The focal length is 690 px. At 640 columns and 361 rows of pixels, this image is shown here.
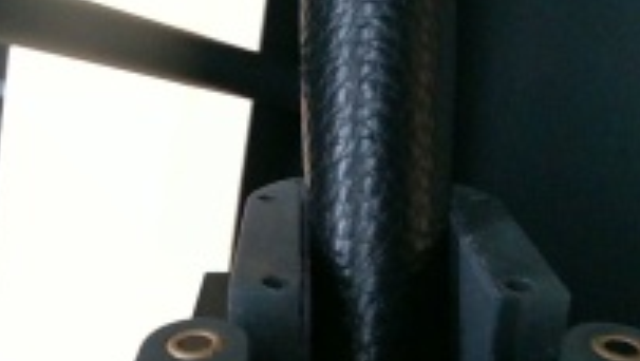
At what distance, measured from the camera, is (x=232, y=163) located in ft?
0.77

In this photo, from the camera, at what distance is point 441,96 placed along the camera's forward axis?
0.09m

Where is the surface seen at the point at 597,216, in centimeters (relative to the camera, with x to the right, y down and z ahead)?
(6.2, 0.8, 15.6)

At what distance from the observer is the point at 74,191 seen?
296 mm

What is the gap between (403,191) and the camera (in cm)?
9.1

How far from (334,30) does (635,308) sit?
10.0 centimetres

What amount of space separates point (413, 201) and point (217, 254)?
0.15m

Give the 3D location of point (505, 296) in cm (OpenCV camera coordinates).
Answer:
(2.0, 1.3, 7.6)

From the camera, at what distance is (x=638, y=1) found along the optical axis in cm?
15.3

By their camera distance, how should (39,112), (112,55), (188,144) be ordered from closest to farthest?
(112,55), (188,144), (39,112)

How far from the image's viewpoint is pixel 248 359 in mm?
71

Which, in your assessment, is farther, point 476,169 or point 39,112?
point 39,112

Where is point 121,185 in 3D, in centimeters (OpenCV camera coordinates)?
(-7.9, 0.2, 27.3)

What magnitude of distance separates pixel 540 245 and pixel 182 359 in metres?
0.12

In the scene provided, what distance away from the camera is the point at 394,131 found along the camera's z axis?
0.09 metres

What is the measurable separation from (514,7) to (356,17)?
92mm

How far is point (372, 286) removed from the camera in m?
0.09

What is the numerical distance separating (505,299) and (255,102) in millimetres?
109

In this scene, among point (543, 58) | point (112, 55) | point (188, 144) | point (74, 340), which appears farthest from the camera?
point (74, 340)

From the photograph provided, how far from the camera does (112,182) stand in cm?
27.7

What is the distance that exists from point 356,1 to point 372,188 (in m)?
0.03

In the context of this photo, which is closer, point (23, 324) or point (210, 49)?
point (210, 49)

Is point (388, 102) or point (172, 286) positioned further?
point (172, 286)
